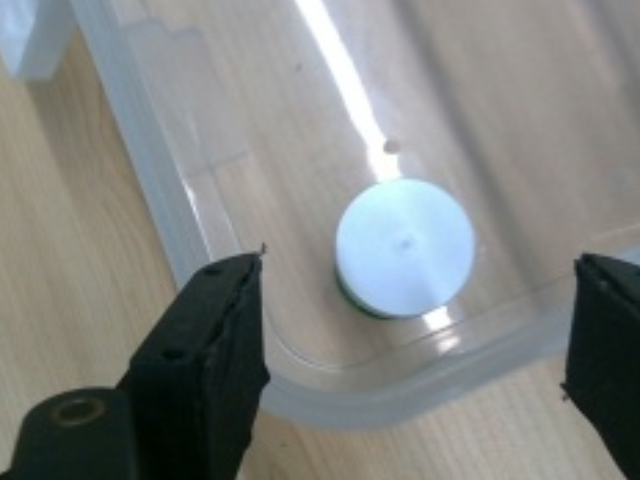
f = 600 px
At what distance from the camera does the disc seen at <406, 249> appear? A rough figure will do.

17 cm.

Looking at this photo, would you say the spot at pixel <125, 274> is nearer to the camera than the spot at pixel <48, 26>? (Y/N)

N.

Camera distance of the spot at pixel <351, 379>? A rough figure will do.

22 cm.

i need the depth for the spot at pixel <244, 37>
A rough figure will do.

24 cm.

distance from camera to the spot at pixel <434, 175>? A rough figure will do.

23 cm.

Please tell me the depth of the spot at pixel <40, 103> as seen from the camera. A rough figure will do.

24 cm.

